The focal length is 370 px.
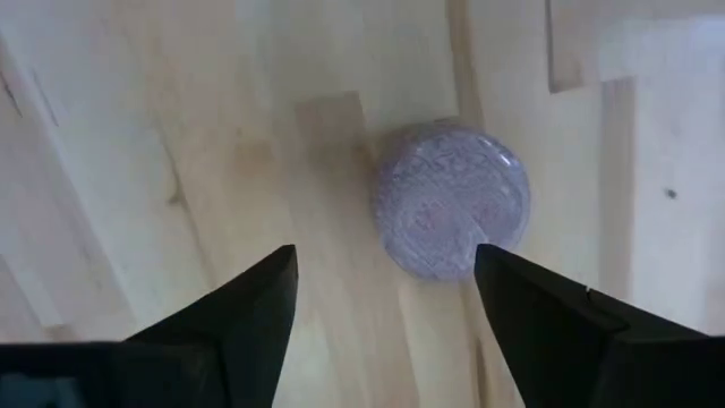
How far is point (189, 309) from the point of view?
67mm

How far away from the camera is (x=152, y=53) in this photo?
151 mm

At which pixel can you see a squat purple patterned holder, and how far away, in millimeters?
(450, 203), 141 millimeters

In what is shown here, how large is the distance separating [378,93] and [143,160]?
0.109 m

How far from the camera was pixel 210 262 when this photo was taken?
0.597ft

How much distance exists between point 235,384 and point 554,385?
62 mm

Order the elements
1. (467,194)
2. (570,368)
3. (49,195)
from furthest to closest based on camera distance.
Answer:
(49,195), (467,194), (570,368)

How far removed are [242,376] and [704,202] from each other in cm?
24.8

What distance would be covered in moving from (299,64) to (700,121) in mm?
198

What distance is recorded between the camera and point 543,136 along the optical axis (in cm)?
17.8

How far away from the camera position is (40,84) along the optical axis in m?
0.150

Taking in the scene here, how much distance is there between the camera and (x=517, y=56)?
16.5cm

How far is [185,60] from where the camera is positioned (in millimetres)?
153

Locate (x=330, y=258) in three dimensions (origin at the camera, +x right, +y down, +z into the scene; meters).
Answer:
(-0.015, 0.028, 0.187)

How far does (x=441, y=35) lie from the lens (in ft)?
0.522

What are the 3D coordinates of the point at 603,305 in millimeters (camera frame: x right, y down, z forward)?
(47, 19, 70)

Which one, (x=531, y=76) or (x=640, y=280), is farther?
(x=640, y=280)

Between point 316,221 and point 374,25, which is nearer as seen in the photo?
point 374,25
